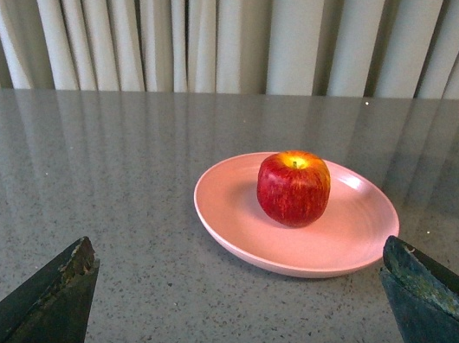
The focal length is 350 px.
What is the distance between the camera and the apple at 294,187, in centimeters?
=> 30.1
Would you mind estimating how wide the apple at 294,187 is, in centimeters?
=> 6.5
